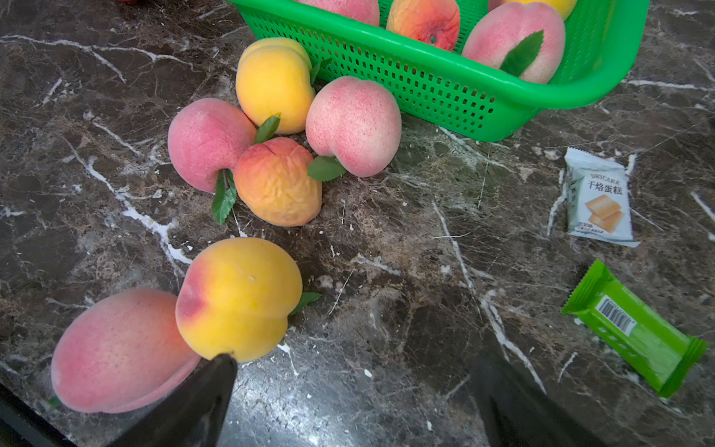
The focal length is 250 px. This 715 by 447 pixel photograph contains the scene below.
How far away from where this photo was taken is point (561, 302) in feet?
0.699

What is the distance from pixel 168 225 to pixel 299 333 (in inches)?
6.63

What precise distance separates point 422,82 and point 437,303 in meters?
0.177

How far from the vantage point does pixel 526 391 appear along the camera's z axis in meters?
0.071

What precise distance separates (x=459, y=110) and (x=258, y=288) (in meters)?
0.213

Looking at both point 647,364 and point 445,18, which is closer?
point 647,364

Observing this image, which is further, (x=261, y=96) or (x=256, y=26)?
(x=256, y=26)

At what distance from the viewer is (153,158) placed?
277 millimetres

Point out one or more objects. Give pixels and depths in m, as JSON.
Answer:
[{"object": "pink peach", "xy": [119, 349], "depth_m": 0.153}, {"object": "white snack packet", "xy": [597, 197], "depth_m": 0.223}, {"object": "yellow-orange peach", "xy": [239, 298], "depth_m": 0.154}]

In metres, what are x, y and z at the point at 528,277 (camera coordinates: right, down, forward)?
(0.152, 0.046, 0.220)

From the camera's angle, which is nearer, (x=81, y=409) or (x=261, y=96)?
(x=81, y=409)

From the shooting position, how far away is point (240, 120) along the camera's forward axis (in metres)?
0.220

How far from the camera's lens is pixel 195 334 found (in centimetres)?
15.3

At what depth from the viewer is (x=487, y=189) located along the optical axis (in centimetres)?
24.7

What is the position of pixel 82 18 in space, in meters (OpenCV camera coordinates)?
(-0.388, -0.268, 0.354)

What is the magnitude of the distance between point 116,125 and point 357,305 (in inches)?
13.41

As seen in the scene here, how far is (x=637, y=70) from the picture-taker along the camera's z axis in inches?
11.15

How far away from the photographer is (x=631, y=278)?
0.708 feet
